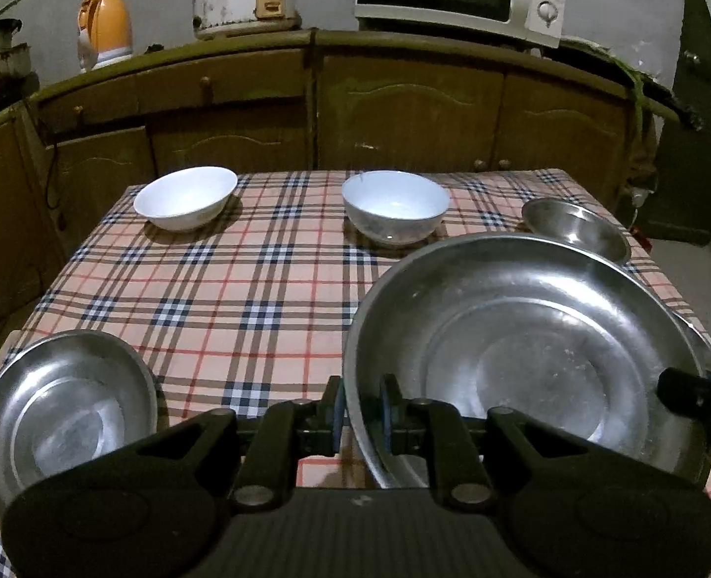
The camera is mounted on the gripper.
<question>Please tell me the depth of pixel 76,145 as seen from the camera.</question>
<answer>652mm.</answer>
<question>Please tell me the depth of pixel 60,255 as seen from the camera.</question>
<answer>826mm.</answer>
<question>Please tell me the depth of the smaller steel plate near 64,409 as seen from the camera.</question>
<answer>240mm.</answer>
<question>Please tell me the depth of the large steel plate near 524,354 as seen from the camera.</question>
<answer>191mm.</answer>
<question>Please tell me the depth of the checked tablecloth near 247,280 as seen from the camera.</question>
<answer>381mm.</answer>
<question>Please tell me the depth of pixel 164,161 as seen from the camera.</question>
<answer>711mm.</answer>
